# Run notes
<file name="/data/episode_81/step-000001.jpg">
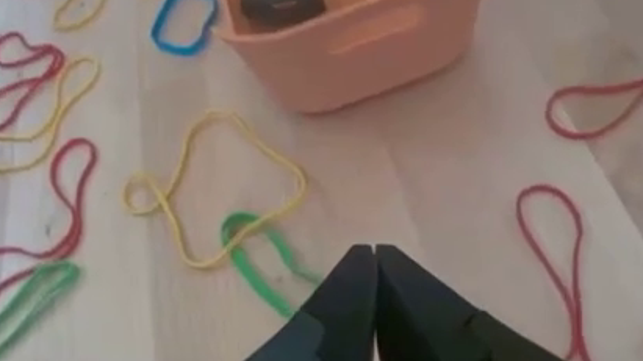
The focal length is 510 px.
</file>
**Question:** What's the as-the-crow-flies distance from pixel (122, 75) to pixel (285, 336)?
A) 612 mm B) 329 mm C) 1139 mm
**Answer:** B) 329 mm

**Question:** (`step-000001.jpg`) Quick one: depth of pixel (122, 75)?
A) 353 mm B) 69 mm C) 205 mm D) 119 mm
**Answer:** A) 353 mm

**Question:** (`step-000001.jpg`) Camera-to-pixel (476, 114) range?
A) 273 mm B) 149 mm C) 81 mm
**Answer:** A) 273 mm

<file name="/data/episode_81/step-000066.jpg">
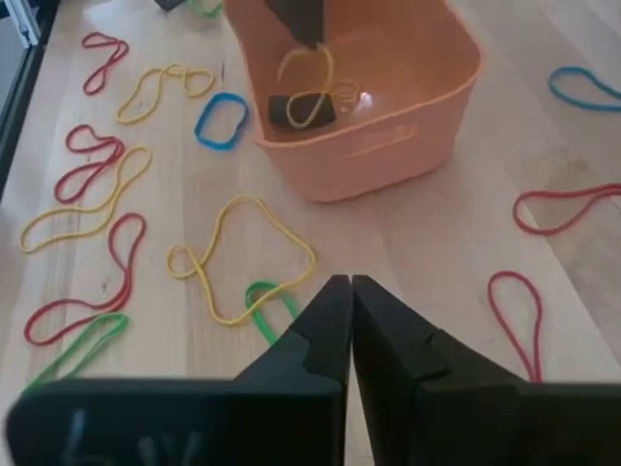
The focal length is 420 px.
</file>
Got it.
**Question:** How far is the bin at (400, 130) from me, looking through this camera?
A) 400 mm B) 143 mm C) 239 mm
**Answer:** C) 239 mm

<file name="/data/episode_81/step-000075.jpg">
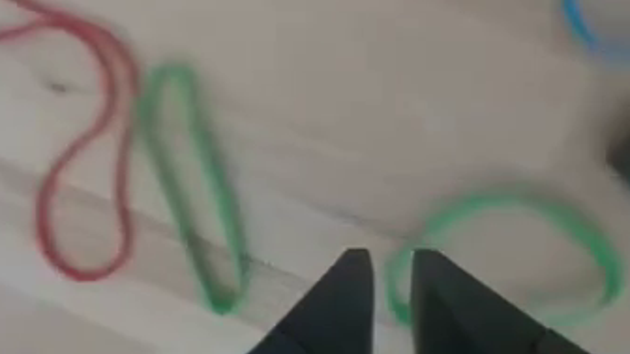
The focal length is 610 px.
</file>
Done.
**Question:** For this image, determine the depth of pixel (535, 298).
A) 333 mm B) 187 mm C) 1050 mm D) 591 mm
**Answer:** B) 187 mm

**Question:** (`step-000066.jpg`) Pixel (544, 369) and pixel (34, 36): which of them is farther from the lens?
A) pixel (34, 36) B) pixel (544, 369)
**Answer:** A) pixel (34, 36)

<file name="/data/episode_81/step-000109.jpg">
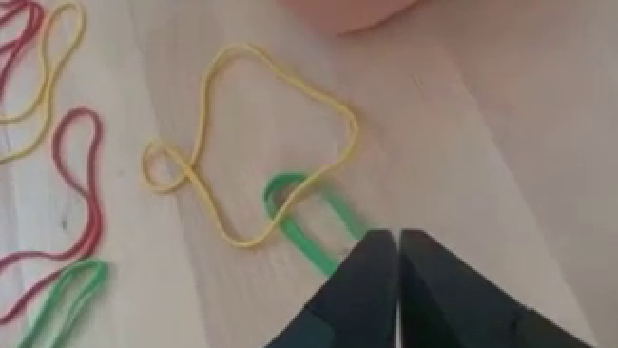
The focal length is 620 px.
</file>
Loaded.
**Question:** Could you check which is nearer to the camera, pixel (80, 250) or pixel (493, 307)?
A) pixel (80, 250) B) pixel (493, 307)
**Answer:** B) pixel (493, 307)

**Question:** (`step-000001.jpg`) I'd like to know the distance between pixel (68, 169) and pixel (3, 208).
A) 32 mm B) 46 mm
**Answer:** B) 46 mm

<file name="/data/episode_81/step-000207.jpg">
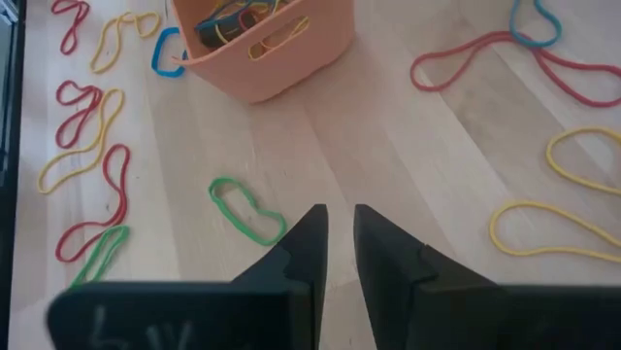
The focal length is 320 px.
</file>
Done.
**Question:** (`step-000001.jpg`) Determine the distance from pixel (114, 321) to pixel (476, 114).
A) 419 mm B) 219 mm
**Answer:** B) 219 mm

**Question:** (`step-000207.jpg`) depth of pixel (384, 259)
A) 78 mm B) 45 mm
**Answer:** A) 78 mm

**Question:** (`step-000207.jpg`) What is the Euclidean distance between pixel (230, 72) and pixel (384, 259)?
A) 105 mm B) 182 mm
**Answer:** B) 182 mm

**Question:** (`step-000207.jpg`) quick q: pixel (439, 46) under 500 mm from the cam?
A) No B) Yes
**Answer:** B) Yes

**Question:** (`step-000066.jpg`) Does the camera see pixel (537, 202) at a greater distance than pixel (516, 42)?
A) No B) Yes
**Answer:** A) No

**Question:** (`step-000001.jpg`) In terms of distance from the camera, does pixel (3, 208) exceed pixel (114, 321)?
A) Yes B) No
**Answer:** A) Yes

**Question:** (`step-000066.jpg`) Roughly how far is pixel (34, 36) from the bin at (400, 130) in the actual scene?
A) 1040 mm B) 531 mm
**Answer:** B) 531 mm

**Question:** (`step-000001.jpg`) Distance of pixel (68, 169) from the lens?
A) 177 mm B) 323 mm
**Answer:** B) 323 mm

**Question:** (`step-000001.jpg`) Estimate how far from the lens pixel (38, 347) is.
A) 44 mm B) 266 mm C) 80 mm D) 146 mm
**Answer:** B) 266 mm

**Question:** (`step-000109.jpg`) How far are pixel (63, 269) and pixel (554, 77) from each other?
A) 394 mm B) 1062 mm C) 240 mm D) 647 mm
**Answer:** C) 240 mm

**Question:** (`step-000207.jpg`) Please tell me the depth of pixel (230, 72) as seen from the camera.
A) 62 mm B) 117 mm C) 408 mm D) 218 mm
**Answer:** D) 218 mm

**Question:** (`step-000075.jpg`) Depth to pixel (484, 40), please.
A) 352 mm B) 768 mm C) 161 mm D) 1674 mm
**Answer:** C) 161 mm

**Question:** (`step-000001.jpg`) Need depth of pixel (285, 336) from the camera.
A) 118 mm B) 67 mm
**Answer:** B) 67 mm

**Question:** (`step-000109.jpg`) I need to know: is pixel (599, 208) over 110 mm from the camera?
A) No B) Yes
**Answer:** B) Yes

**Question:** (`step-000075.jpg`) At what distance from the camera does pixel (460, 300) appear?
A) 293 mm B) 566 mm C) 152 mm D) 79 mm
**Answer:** D) 79 mm

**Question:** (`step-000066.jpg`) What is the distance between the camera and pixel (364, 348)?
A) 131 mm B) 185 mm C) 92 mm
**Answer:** C) 92 mm

